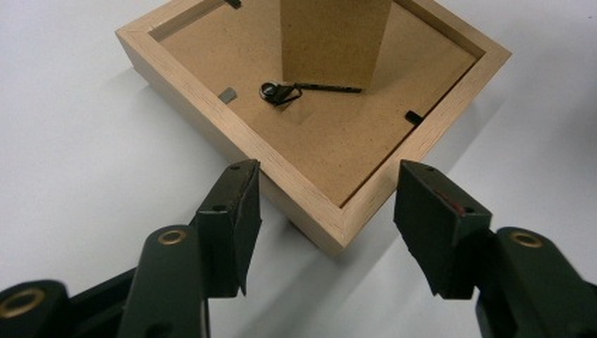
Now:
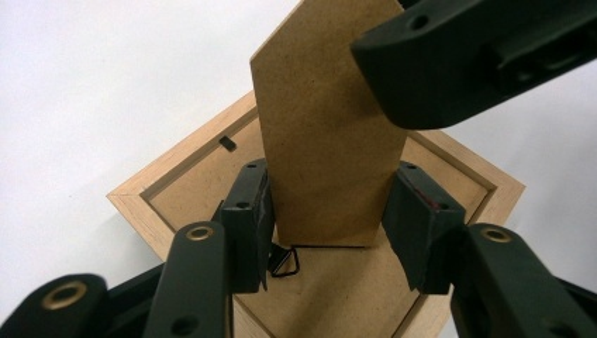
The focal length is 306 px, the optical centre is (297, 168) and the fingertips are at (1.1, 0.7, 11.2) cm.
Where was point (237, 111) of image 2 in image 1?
out of view
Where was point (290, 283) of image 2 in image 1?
[292, 115]
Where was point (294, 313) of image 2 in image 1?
[296, 138]
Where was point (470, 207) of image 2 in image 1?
[459, 70]
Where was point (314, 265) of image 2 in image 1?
[315, 103]
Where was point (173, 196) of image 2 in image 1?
[181, 40]
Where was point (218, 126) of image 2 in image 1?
out of view
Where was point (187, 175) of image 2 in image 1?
[194, 25]
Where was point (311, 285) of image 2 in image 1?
[312, 118]
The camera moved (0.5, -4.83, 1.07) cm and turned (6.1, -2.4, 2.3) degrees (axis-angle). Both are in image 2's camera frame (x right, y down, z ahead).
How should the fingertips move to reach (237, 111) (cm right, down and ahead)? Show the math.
Match in image 1: out of view, so can't triangulate
Depth by eye ~ 13.8 cm
Right of the camera = (x - centre x) * depth / focal length = (237 - 297) * 13.8 / 306 = -2.7 cm
Down from the camera = (y - centre y) * depth / focal length = (111 - 168) * 13.8 / 306 = -2.6 cm
Offset = (right, down, depth) - fingertips = (-2.7, -2.6, 13.8) - (1.1, 0.7, 11.2) = (-3.8, -3.3, 2.6) cm
Between the fingers? no
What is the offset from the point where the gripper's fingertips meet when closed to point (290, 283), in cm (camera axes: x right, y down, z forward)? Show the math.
Match in image 1: (292, 115)
Lens distortion: small
Corrected for the turn = (292, 115) rotated by (-6.1, 2.4, -2.3) degrees = (303, 148)
Shift in y = 148 - 283 = -135 px
Pixels from centre = 148 - 168 = -20 px
Depth = (focal length * move down - pixels from centre * move ahead) / shift = (306 * (-4.83) - (-20) * 1.07) / (-135) = (-1477.98 - (-21.4)) / (-135) = -1456.58 / (-135) = 10.8 cm
Right of the camera = (x - centre x) * depth / focal length = (290 - 297) * 10.8 / 306 = -0.2 cm
Down from the camera = (y - centre y) * depth / focal length = (283 - 168) * 10.8 / 306 = 4.1 cm
Offset = (right, down, depth) - fingertips = (-0.2, 4.1, 10.8) - (1.1, 0.7, 11.2) = (-1.3, 3.4, -0.4) cm
Between the fingers? no
